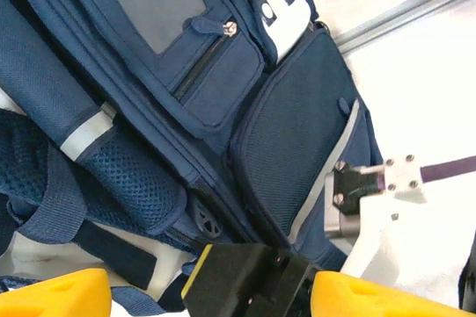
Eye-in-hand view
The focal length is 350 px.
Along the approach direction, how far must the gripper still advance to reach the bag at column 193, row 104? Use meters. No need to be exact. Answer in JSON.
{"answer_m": 0.15}
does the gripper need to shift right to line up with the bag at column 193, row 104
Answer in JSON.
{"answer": false}
